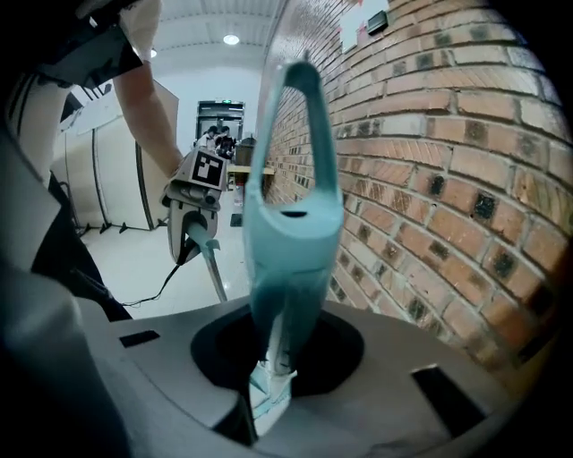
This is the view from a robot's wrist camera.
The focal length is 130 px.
Please identify which of the spot at (351, 169) and the spot at (385, 175) is nearest the camera. Answer: the spot at (385, 175)
The spot at (235, 115) or the spot at (199, 195), which one's closer? Answer: the spot at (199, 195)
what depth is the spot at (353, 282) at
Measure in cm. Answer: about 39.0 centimetres
how far away is the spot at (362, 223) from the camera in this shot
Measure in cm. Answer: about 36.6 centimetres
Find the real distance, not the image one, between the spot at (353, 282) and the spot at (199, 195). Measure in cm. Answer: about 47.6 centimetres
Let me know the depth of the spot at (265, 178). Measure in cm. Answer: about 202.6 centimetres
